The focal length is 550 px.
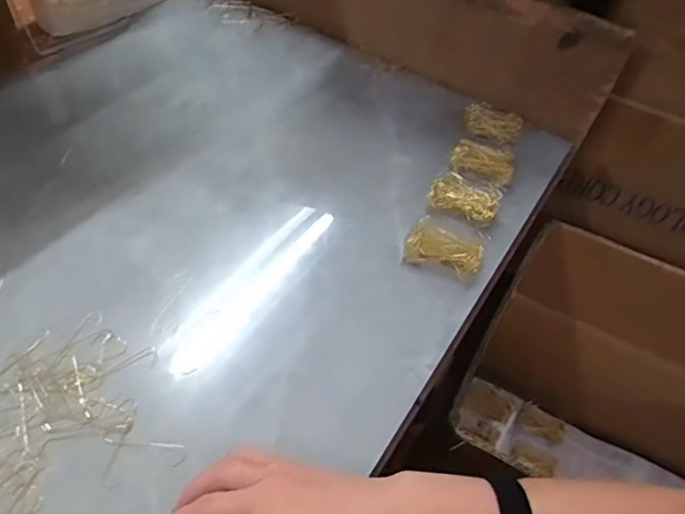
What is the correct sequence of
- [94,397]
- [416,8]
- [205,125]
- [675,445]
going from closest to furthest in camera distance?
1. [94,397]
2. [205,125]
3. [416,8]
4. [675,445]

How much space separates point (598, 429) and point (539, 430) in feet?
0.32

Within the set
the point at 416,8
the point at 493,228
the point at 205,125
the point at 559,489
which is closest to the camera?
the point at 559,489

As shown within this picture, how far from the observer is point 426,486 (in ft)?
1.17

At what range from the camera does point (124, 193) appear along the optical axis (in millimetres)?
565

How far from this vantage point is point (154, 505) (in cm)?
37.7

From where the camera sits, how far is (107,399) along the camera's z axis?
421 mm

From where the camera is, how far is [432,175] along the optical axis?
61.3cm

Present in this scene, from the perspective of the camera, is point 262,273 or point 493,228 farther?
point 493,228

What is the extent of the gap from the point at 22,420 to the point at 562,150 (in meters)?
0.64

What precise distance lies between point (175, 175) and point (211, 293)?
0.16 m

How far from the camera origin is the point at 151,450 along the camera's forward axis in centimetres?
39.9

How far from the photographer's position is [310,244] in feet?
1.76

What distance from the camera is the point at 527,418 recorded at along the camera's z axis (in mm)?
937

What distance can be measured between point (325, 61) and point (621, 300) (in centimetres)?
50.6

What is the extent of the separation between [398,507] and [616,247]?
1.589 feet

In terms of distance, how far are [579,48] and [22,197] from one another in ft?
1.97

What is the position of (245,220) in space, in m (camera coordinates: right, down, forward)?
(-0.099, -0.037, 0.561)

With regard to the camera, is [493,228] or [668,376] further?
[668,376]

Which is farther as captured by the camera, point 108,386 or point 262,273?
point 262,273

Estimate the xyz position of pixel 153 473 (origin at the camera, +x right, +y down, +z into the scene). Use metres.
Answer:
(-0.134, 0.153, 0.391)

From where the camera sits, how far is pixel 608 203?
768mm

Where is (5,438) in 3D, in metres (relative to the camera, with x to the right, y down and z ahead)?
(-0.240, 0.130, 0.394)
